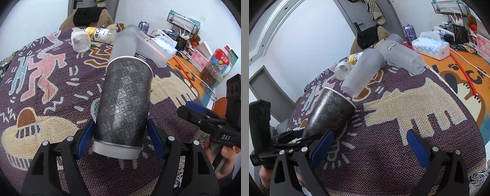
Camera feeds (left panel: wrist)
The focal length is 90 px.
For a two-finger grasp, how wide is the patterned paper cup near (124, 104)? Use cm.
6.2 cm
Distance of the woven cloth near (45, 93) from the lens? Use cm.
15.5 cm
